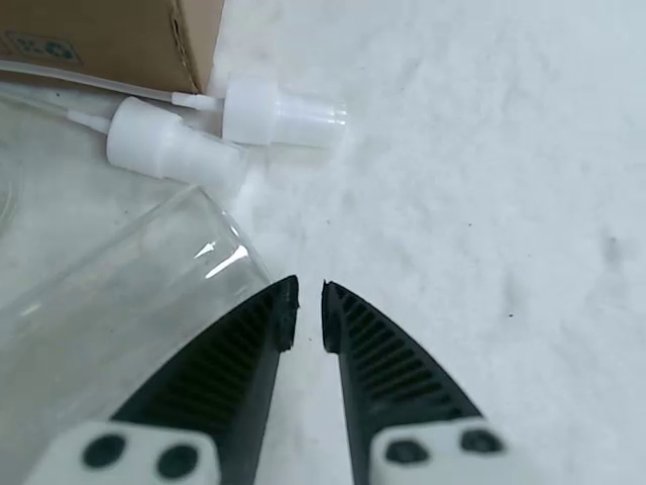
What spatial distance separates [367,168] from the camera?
0.562 feet

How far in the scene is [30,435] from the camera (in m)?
0.135

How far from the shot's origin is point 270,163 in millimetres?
167

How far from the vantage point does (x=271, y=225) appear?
16.1 cm

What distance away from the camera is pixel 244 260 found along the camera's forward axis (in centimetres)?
15.6

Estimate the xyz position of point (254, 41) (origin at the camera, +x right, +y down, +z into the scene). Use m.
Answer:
(-0.031, -0.080, 0.181)

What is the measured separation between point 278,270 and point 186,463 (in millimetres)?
88

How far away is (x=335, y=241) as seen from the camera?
162mm

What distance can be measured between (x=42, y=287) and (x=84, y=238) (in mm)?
19

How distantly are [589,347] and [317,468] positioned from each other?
10.4 cm

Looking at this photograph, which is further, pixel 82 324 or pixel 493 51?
pixel 493 51

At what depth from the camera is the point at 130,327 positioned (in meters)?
0.146

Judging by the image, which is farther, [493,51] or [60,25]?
[493,51]

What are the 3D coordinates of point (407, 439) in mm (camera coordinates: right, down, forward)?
(13, 33, 78)

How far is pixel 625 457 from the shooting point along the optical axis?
0.153 m

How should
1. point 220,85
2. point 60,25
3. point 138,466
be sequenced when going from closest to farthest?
1. point 138,466
2. point 60,25
3. point 220,85

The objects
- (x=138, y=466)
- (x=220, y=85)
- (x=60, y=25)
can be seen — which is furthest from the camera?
(x=220, y=85)

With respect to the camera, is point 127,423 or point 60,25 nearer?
point 127,423

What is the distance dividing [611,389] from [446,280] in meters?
0.068

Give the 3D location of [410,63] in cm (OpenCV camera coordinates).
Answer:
(3.2, -7.4, 18.8)

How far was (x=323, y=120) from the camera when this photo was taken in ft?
0.543

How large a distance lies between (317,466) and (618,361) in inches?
4.39

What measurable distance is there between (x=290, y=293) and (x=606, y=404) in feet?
0.385
